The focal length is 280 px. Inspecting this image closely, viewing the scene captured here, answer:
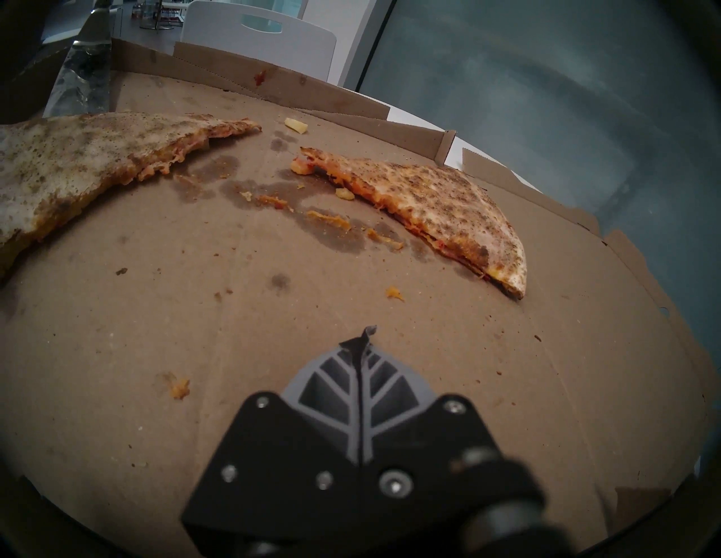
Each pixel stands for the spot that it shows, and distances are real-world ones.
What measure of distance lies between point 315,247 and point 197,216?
0.212 ft

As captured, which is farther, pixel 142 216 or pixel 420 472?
pixel 142 216

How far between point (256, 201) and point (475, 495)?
0.550ft

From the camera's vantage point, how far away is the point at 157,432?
73mm

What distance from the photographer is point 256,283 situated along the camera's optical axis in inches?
4.93

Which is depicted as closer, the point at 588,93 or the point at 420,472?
the point at 420,472

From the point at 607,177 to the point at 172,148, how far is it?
2.478ft

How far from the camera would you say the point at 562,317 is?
0.213 meters

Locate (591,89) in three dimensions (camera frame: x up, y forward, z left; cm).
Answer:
(40.1, 46.6, -51.3)

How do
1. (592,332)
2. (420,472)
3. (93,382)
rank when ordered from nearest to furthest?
(420,472) < (93,382) < (592,332)

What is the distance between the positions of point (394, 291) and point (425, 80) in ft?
2.925

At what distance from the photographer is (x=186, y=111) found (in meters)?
0.206

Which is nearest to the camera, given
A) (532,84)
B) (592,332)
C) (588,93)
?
(592,332)

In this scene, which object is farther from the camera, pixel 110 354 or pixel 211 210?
pixel 211 210

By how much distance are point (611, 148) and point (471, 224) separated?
1.851 ft

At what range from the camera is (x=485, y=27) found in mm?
596

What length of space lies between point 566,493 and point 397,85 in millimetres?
1063

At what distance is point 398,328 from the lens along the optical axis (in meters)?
0.139

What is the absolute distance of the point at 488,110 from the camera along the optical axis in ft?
2.195

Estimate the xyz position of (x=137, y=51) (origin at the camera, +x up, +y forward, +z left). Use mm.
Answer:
(225, 207, 221)

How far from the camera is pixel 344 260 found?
6.23 inches

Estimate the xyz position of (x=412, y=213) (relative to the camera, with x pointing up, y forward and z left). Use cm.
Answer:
(4.5, 20.3, -4.2)

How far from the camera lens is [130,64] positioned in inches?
8.33
